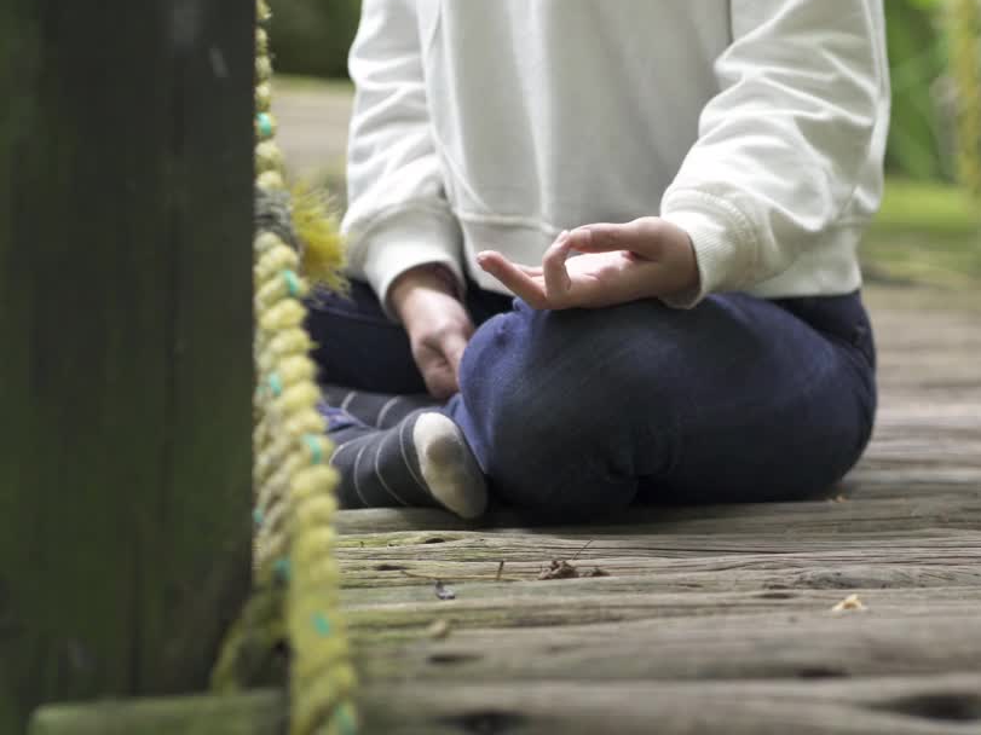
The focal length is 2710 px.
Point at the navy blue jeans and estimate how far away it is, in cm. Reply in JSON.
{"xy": [639, 394], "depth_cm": 229.5}
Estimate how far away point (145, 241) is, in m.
1.811
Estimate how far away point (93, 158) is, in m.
1.799
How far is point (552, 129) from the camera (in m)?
2.442
